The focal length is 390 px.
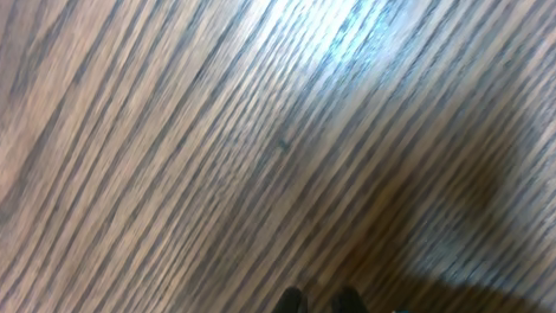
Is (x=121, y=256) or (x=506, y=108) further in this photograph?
(x=121, y=256)

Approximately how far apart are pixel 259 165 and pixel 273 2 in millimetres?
41

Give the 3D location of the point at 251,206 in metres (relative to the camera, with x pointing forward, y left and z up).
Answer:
(0.106, 0.007, -0.014)

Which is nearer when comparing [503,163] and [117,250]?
[503,163]

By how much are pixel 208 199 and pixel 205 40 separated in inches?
1.67

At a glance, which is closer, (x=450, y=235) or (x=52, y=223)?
(x=450, y=235)

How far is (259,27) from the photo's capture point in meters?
0.10

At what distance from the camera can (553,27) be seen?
8.3 centimetres

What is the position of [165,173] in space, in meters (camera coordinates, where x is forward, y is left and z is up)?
(0.111, 0.031, -0.005)

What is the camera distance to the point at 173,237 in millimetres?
113

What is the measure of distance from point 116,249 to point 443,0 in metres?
0.11

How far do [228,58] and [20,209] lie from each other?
0.08 metres

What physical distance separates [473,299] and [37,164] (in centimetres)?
13.0

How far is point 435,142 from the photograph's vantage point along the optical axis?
9.2 centimetres

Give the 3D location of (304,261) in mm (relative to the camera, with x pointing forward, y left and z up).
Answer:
(104, -7, -29)

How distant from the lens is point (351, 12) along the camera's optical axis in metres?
0.09

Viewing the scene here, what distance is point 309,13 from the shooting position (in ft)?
0.32

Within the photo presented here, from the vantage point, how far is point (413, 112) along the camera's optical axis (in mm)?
93

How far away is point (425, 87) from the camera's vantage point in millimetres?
92

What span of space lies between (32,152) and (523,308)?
14.5 cm

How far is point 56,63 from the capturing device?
11.6 cm
